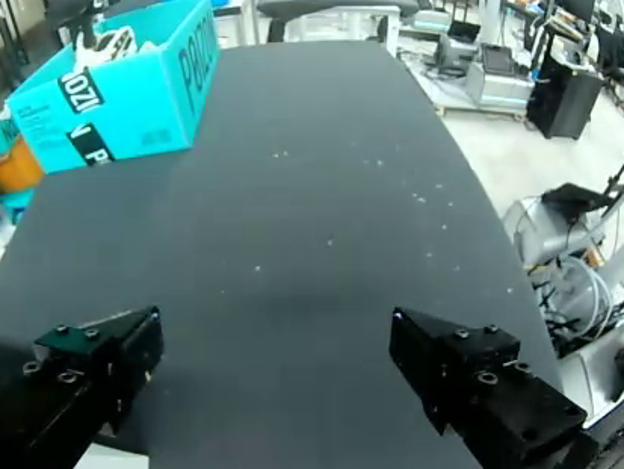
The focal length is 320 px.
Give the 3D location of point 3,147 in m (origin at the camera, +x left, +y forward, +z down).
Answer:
(1.381, 0.893, -0.355)

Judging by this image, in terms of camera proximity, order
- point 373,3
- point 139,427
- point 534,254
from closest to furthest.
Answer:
point 139,427, point 534,254, point 373,3

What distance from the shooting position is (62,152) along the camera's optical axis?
14.72 inches

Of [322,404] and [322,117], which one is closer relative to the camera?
[322,404]

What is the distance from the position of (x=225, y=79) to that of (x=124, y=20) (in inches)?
12.78

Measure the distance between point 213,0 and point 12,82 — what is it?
6.457ft

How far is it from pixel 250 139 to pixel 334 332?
0.293 m

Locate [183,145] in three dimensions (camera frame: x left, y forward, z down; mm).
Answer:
(182, 417, -125)

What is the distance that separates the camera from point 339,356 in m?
0.258

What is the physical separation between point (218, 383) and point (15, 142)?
5.167 ft

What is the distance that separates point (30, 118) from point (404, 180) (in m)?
0.543

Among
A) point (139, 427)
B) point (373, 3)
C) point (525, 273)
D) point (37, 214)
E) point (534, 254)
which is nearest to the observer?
point (139, 427)

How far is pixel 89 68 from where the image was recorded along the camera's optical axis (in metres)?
0.290

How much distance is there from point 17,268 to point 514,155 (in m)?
2.089

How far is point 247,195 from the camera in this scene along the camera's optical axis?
0.368 metres

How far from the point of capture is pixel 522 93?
1.621 metres

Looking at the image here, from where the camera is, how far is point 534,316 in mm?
268

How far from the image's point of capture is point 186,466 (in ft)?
0.635

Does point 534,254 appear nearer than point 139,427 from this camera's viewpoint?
No

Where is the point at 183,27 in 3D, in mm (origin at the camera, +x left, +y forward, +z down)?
(180, 364, -297)

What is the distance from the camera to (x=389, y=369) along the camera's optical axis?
0.249 m

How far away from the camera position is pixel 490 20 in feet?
5.073
